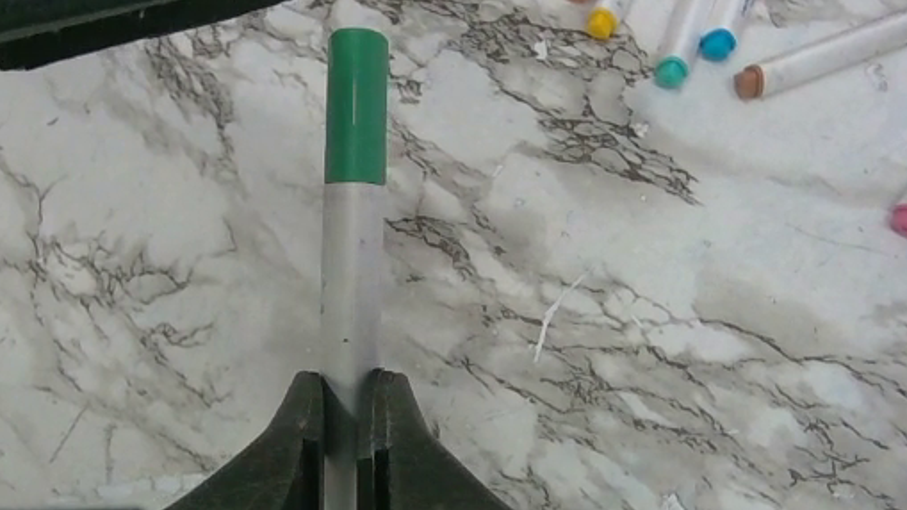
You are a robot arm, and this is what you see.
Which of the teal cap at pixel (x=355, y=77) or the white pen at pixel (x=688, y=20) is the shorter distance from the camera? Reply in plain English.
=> Should be the teal cap.
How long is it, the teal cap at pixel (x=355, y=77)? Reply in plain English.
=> My estimate is 30 millimeters.
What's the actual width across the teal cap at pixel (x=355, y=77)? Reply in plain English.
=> I'd estimate 12 millimeters.
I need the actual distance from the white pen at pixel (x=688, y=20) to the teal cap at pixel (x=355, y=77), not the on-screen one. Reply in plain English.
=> It comes to 198 millimeters.
